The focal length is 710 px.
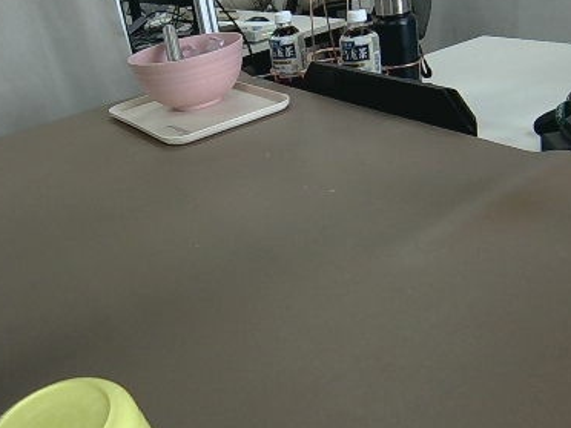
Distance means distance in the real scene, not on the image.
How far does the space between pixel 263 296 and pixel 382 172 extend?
27.0 centimetres

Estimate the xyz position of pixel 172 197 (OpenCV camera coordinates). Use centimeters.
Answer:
(-13.7, -2.1, 85.4)

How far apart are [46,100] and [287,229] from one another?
4.351 ft

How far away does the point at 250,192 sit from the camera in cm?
82.2

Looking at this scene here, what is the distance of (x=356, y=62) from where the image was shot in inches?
44.58

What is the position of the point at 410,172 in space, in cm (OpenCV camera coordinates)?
(13.9, -4.7, 80.0)

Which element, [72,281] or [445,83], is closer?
[72,281]

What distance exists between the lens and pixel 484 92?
133.5 centimetres

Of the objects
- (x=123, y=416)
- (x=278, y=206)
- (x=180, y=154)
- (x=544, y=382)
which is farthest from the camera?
(x=180, y=154)

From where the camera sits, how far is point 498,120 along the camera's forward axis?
1.18m

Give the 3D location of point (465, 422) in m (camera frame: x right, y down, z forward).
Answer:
(0.109, 0.126, 0.439)

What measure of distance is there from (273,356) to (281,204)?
0.895 ft

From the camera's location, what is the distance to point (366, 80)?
40.60 inches

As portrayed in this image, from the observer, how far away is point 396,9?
115.8 cm

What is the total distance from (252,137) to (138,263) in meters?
0.36

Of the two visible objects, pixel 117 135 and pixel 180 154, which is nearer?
pixel 180 154

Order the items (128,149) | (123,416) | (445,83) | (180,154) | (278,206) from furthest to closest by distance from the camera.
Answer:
1. (445,83)
2. (128,149)
3. (180,154)
4. (278,206)
5. (123,416)

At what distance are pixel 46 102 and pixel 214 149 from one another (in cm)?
102.3

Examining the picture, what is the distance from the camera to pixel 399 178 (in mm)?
787

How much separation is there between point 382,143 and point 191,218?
0.27 m

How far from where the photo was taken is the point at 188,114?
1.17 meters

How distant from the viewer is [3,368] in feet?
1.88

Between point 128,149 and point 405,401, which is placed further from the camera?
point 128,149
